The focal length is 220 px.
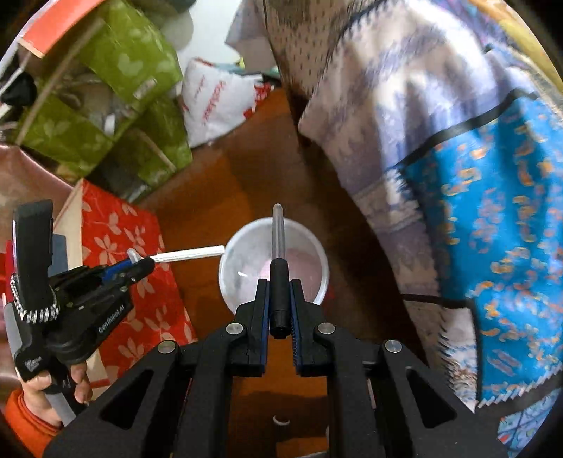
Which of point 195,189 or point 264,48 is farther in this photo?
point 195,189

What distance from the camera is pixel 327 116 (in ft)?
0.575

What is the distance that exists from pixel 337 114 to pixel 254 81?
0.634m

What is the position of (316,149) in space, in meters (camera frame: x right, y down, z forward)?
(0.123, -0.248, 0.601)

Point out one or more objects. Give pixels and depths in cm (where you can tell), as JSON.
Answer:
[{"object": "soft patterned blanket", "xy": [486, 197]}, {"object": "matte black pen-like barrel", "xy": [279, 296], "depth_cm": 10.4}]

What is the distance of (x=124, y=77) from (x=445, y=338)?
2.098 ft

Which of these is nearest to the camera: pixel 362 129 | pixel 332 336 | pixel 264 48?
pixel 332 336

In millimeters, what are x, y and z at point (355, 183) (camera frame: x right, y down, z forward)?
(78, -49, 196)

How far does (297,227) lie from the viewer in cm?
35.3

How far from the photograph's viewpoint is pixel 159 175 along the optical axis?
67.2 centimetres

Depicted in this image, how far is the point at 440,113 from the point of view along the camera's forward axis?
0.319ft

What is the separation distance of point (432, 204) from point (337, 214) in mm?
417

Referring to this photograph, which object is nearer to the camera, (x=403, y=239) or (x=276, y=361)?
(x=403, y=239)

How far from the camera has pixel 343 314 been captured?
18.41 inches

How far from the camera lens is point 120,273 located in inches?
6.35

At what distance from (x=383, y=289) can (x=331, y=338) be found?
0.465 meters

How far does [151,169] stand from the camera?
634 mm

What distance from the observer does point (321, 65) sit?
0.554ft
